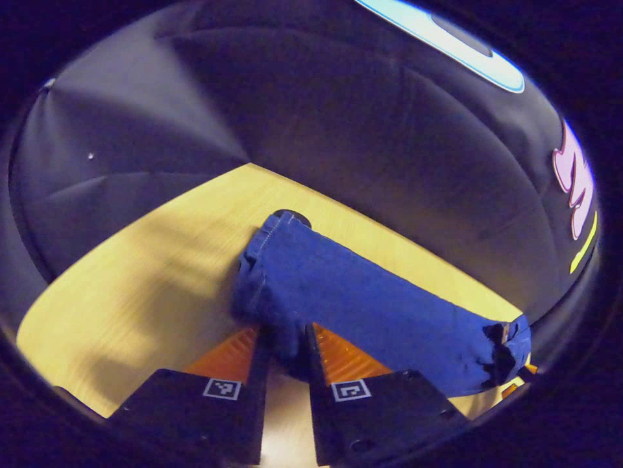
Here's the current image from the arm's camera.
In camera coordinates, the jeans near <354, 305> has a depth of nineteen centimetres.
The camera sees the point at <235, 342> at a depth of ten centimetres.
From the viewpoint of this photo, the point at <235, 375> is seven centimetres away.
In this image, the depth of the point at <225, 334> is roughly fourteen centimetres.
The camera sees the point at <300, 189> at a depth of thirty-six centimetres.
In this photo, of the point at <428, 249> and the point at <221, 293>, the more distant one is the point at <428, 249>.
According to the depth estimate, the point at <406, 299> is twenty-two centimetres from the camera.
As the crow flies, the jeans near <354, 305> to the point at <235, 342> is thirteen centimetres.
